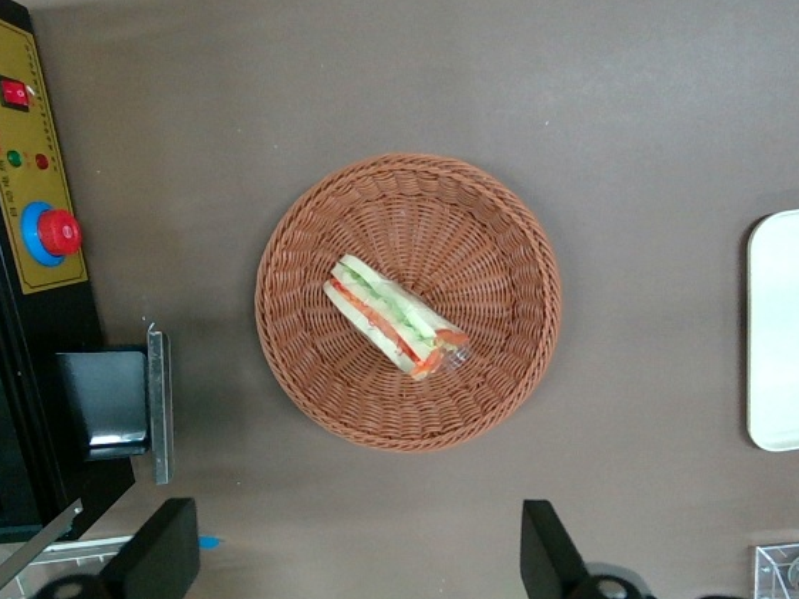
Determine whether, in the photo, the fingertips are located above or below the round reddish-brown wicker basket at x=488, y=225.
below
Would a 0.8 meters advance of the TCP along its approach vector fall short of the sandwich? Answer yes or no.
no
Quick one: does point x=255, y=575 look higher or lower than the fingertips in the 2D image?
lower
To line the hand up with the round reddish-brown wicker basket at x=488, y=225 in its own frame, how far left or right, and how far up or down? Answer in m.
0.097 meters right; 0.092 meters up
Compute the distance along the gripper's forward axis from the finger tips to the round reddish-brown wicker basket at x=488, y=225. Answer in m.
0.401 meters
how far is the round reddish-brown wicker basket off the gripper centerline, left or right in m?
0.097 meters right
